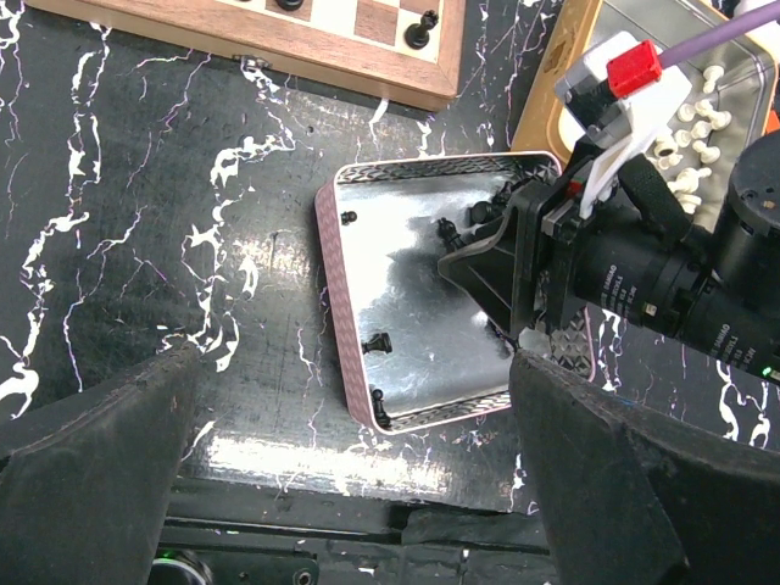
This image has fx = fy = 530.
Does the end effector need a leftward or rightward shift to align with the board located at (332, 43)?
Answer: From what I can see, left.
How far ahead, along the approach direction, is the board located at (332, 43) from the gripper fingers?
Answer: That'd be 11.0 inches.
